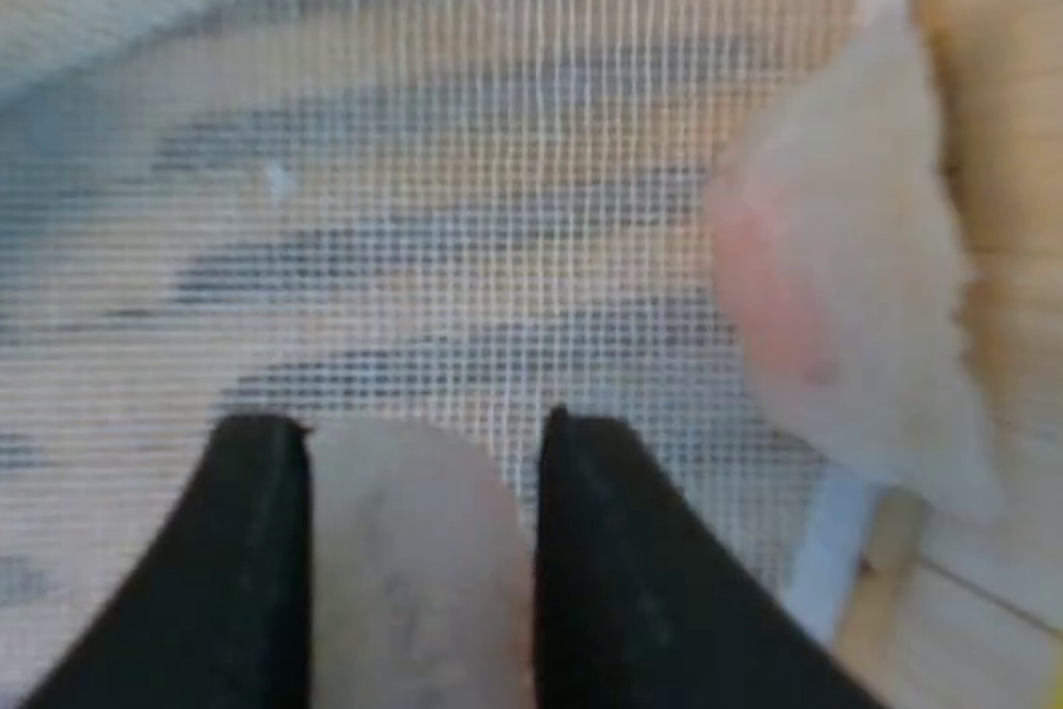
how far away is the pinkish dumpling located at (x=843, y=271) from the camera in this shot
Report lengths in metres.
Answer:
0.164
Give your best guess for how wide the pinkish dumpling located at (x=843, y=271) is. Report lengths in metres.
Answer:
0.024
So how long's the pinkish dumpling located at (x=843, y=271)? Report lengths in metres.
Answer:
0.040
